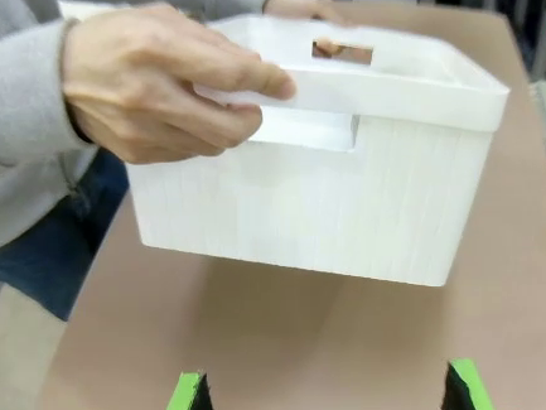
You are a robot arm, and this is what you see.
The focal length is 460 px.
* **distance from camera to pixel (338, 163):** 30.1cm
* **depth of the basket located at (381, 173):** 29.9cm
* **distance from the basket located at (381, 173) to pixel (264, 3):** 36.6cm
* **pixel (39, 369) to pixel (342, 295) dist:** 146.3cm
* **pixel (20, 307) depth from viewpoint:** 168.4cm
